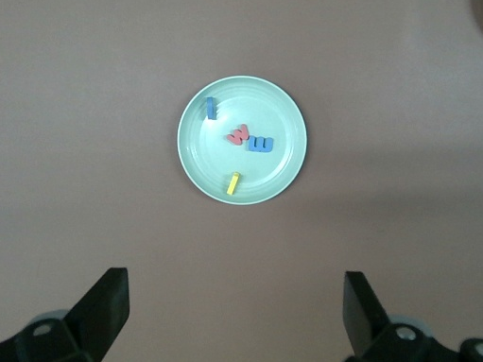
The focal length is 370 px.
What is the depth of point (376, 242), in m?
0.608
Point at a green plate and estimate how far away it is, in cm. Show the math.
Location: (245, 99)
Edges: (178, 140), (306, 140)
Size in the image = 306 − 178 = 128 px
Physical size ≈ 20.0 cm
Distance = focal length × physical size / size in the image = 370 × 20.0 / 128 = 57.8 cm
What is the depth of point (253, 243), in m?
0.605
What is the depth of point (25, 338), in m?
0.101
